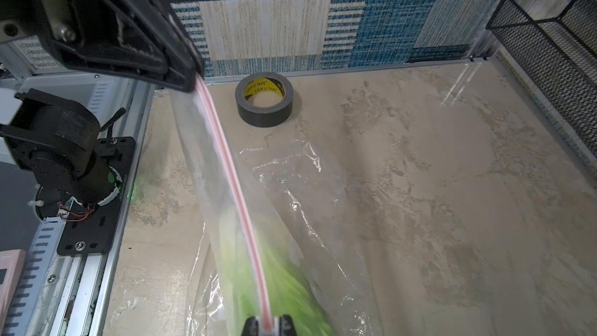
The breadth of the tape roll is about 10 cm.
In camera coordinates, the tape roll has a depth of 47 cm.
